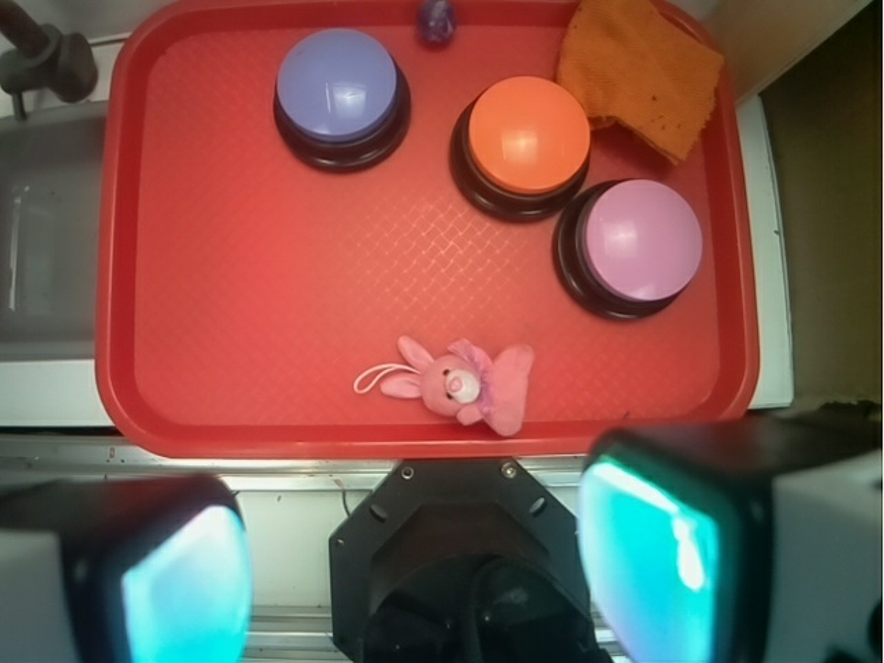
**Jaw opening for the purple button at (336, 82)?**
2.8 inches

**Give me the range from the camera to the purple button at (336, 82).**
10.1 inches

